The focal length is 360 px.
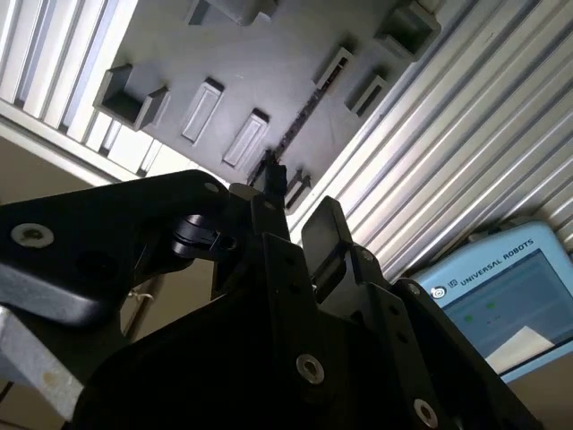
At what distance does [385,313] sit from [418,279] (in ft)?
1.014

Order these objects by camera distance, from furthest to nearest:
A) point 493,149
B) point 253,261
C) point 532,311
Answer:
point 532,311 → point 493,149 → point 253,261

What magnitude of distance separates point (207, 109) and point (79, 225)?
0.837 ft

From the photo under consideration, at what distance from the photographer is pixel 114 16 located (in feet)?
0.937

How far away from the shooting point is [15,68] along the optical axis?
306 millimetres

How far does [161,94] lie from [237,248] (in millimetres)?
239

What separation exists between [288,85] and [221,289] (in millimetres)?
238

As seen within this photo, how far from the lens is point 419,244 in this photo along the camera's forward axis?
1.277 ft

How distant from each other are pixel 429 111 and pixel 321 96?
0.100 meters

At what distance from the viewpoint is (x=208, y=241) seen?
0.104 metres

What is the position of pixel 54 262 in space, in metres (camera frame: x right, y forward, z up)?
(-0.042, 0.064, -0.009)

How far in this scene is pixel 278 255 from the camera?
90mm

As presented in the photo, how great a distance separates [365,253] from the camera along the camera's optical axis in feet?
0.400

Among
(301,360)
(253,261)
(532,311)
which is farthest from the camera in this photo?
(532,311)

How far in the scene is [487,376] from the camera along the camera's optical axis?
0.084 metres

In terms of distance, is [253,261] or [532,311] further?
[532,311]

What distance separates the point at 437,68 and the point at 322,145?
117 mm

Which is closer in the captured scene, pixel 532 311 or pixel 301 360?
pixel 301 360

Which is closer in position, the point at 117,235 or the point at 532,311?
the point at 117,235

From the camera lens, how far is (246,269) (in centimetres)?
9.7

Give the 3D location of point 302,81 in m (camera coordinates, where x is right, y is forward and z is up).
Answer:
(0.014, 0.302, 0.114)

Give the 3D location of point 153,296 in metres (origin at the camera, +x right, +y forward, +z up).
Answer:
(-0.194, 0.519, -0.122)

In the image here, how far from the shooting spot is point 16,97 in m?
0.318
